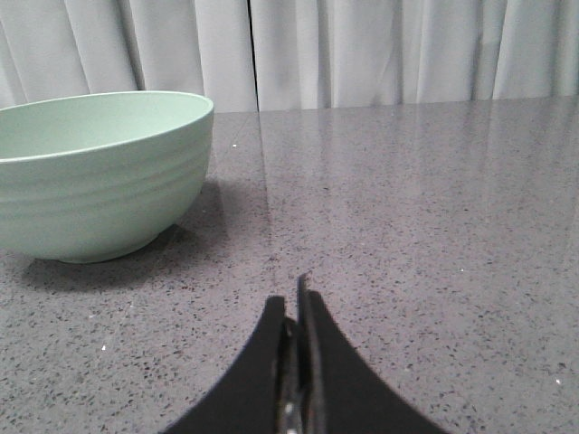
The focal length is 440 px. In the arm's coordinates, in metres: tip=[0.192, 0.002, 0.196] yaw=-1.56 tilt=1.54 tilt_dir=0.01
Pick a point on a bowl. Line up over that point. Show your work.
Bowl: pixel (90, 181)
Spot straight below the gripper: below the picture
Offset right in the picture ≈ -0.113 m
Offset up in the picture ≈ 0.140 m
Picture right, in the arm's axes = (cos(yaw), sin(yaw)) = (cos(-1.56), sin(-1.56)) = (0.011, -1.000)
Picture up, in the arm's axes = (-sin(yaw), cos(yaw)) = (1.000, 0.011)
Move = offset right × picture right + offset up × picture up = -0.113 × (0.011, -1.000) + 0.140 × (1.000, 0.011) = (0.139, 0.115) m
Target = tip + move = (0.192, 0.002) + (0.139, 0.115) = (0.331, 0.117) m
Distance to move = √(0.139² + 0.115²) = 0.180 m
Lined up before moving (within 0.02 m)? 0.180 ≥ 0.02, so no
